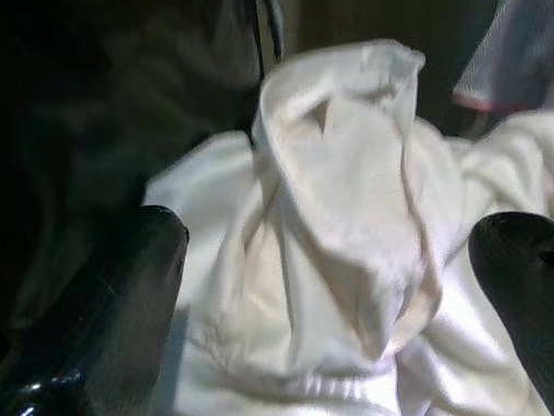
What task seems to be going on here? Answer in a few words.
Picking up or handling clothing
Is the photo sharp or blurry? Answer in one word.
Blurry
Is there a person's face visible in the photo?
No, there is no face visible in the photo.
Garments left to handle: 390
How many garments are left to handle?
There are 390 garments left to handle.
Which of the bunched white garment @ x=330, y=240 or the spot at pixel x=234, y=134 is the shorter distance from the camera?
The bunched white garment @ x=330, y=240.
